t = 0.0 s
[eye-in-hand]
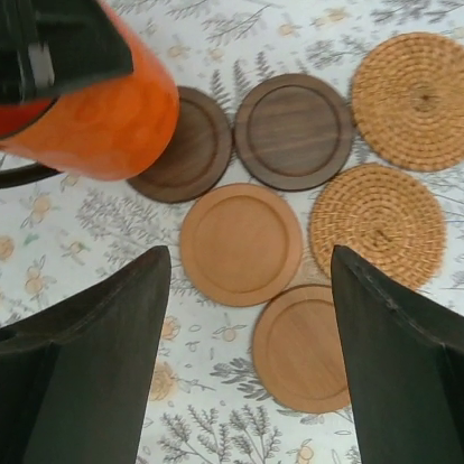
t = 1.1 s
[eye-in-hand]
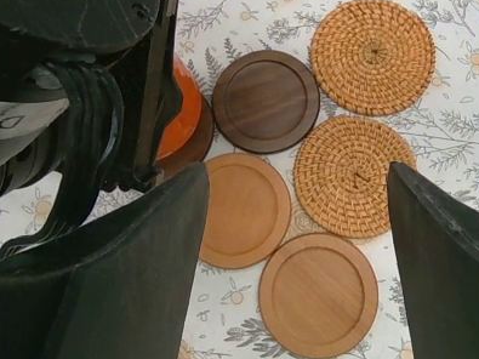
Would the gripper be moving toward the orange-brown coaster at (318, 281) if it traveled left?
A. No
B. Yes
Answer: A.
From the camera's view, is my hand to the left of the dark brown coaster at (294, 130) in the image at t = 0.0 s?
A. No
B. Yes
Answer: B.
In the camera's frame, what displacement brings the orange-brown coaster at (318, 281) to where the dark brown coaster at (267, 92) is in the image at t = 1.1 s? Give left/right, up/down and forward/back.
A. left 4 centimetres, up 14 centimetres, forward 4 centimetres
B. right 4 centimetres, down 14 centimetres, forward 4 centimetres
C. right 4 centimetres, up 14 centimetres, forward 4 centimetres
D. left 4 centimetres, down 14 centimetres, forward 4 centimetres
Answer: A.
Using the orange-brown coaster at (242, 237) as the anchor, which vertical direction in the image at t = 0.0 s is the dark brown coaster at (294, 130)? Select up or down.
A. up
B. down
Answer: A.
